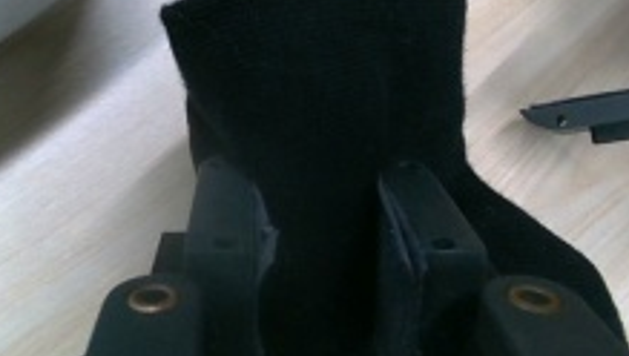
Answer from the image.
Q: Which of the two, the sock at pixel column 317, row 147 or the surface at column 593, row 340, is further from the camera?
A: sock at pixel column 317, row 147
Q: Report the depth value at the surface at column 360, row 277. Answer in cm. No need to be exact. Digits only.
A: 10
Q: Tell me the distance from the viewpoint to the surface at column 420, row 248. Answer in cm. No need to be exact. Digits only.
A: 8
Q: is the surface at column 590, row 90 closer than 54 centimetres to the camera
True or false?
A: True
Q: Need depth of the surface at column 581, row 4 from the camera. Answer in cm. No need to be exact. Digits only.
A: 23
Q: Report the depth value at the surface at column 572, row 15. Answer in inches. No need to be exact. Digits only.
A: 9
